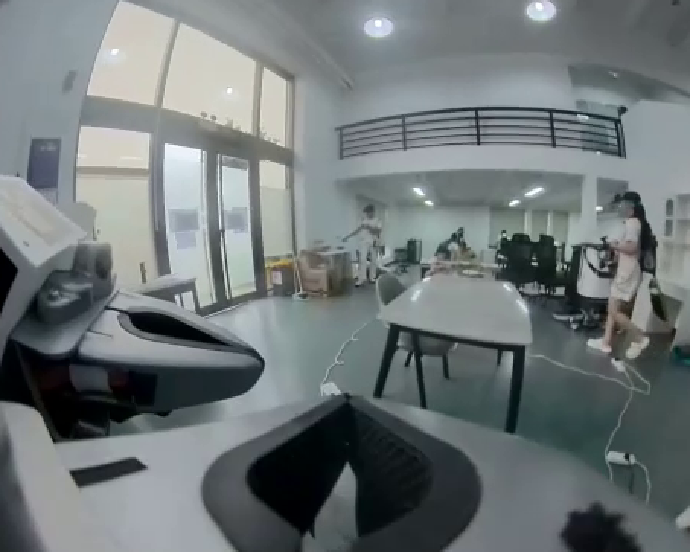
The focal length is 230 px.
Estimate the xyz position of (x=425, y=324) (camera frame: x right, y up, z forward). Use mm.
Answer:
(344, -205, 922)

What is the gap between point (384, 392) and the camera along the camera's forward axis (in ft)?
5.127

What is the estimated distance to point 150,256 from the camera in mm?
2289

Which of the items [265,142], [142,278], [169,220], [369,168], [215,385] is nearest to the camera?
[215,385]

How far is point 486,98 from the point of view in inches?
128.37

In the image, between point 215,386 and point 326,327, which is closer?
point 215,386

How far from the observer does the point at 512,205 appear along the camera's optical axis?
4.472 m

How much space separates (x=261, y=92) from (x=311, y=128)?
45.86 inches

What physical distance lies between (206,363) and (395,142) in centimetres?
508.6

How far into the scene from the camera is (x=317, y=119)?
13.631 feet

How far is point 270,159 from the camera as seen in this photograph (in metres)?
3.737

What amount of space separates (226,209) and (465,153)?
4.256m

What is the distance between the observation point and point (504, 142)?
3.285 metres

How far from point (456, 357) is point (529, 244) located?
2572 mm

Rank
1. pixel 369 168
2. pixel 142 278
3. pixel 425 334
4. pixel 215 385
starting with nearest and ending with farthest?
pixel 215 385
pixel 425 334
pixel 142 278
pixel 369 168

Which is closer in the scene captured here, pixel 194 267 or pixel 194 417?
pixel 194 417

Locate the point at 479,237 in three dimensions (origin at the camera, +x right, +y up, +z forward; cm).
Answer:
(325.9, 96.7, 501.2)

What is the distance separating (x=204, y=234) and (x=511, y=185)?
5576 millimetres

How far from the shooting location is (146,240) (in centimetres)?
223.8

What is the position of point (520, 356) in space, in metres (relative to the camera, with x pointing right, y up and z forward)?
(0.642, -0.292, 0.678)

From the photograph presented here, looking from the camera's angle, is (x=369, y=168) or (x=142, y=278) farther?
(x=369, y=168)

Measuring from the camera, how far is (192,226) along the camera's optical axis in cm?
280.8

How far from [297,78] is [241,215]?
3083mm
